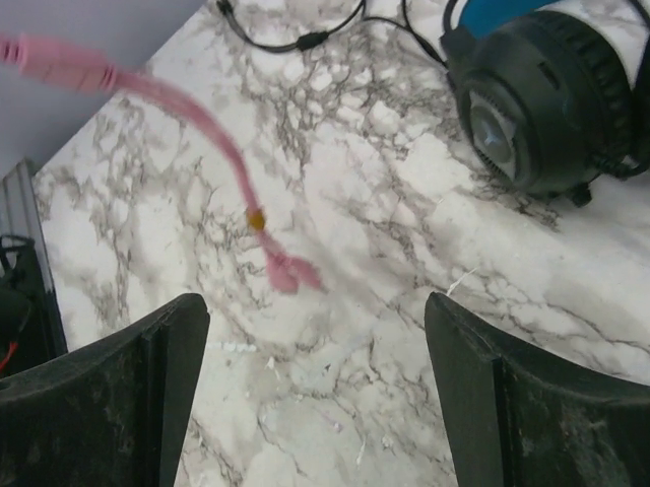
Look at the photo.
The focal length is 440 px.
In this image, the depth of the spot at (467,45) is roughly 27.0 cm.
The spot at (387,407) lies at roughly 26.8 cm from the camera.
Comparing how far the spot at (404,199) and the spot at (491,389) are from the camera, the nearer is the spot at (491,389).
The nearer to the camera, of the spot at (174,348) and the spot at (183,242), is the spot at (174,348).
